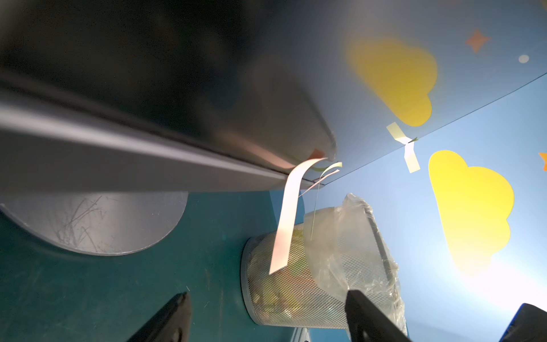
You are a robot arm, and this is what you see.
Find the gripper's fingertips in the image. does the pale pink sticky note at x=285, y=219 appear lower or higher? The pale pink sticky note at x=285, y=219 is higher in the image.
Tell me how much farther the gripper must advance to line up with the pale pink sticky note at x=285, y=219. Close to 2.7 cm.
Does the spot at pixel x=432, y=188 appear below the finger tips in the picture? No.
